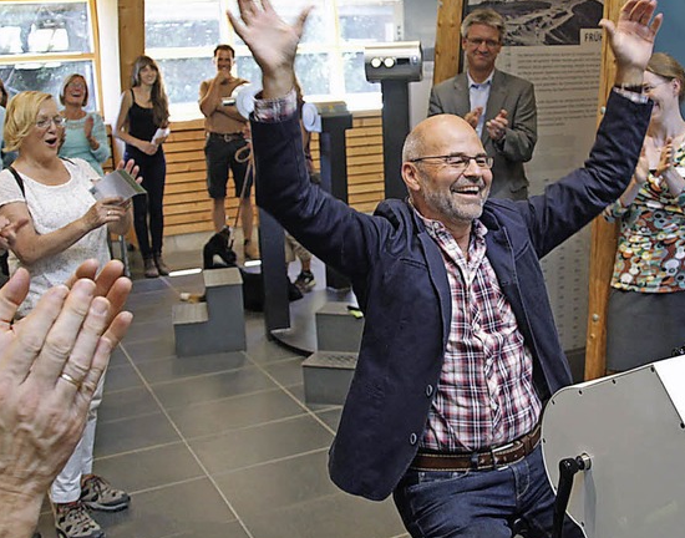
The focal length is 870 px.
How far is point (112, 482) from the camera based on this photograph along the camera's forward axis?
11.9ft

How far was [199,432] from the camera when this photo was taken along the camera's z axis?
13.6 ft

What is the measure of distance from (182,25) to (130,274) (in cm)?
298

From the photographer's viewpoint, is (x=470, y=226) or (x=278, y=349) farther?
(x=278, y=349)

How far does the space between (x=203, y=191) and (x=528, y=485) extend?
24.5ft

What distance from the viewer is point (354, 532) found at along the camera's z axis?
10.3 feet

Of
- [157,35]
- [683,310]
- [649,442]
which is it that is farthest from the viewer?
[157,35]

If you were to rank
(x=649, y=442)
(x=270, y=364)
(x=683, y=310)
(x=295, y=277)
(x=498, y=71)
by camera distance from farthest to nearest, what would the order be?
(x=295, y=277), (x=270, y=364), (x=498, y=71), (x=683, y=310), (x=649, y=442)

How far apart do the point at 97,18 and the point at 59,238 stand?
6.51 meters

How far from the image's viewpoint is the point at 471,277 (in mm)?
2079

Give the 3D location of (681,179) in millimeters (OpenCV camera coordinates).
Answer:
(1138, -299, 2930)

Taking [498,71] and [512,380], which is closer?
[512,380]

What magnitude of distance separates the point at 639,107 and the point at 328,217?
0.90m

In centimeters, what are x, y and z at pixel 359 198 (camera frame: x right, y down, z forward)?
(20, -82, 1014)

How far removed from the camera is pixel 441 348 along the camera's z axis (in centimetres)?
199

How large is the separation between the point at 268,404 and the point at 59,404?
344 centimetres

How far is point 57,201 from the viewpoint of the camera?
2.97 meters

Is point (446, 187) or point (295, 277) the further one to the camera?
point (295, 277)

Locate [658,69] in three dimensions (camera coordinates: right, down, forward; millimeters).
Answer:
(1065, -675, 2947)

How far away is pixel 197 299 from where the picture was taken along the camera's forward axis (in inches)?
245

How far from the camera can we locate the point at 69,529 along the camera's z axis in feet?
10.3

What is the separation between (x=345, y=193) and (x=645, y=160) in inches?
129

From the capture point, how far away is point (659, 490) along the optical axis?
128cm
